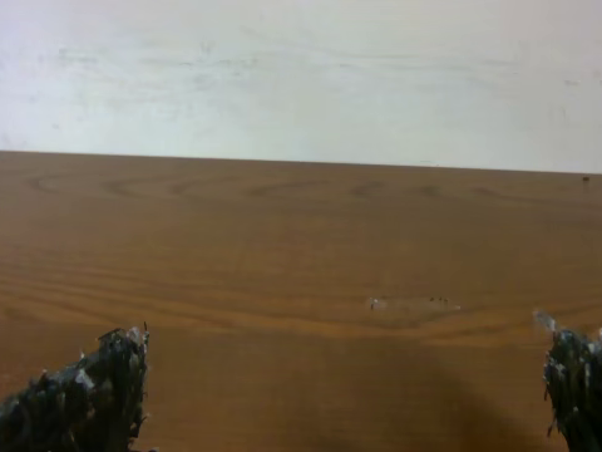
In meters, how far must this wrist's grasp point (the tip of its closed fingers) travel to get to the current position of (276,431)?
0.19

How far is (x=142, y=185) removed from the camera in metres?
0.57

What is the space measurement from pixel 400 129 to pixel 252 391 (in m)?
0.42

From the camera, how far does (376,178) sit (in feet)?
1.87

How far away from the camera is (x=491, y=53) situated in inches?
19.90

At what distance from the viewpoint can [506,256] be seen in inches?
15.84

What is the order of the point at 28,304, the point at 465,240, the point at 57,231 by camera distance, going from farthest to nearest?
the point at 57,231 > the point at 465,240 > the point at 28,304

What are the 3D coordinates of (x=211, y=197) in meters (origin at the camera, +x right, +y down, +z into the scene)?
(-0.113, -0.036, 0.532)

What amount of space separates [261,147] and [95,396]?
1.835ft

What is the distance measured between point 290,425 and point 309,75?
0.45 m

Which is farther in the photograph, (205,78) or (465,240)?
(205,78)

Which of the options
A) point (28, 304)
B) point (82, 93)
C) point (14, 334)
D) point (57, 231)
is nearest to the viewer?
point (14, 334)

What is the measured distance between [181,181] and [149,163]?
0.09 m

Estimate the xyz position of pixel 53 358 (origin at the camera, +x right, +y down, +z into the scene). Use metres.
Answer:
(-0.183, 0.098, 0.317)

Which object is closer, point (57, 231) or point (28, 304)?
point (28, 304)

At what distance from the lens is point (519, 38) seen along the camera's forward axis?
1.610 feet

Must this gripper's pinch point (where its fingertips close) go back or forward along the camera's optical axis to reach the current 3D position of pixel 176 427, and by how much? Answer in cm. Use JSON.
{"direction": "forward", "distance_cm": 17.0}

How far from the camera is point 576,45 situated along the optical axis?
1.589 feet

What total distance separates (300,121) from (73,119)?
347mm

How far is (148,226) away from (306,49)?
0.990 ft

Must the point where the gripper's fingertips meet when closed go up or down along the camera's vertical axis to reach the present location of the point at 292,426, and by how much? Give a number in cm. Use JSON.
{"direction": "down", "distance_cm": 9.3}

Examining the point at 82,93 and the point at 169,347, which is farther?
the point at 82,93

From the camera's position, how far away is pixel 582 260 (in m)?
0.39

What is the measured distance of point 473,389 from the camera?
27.4 cm

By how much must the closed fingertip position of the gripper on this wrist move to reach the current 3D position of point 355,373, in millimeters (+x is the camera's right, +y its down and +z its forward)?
(32, 72, 197)

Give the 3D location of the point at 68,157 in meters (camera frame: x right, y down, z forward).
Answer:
(-0.358, -0.106, 0.660)

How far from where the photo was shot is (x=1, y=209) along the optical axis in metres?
0.52
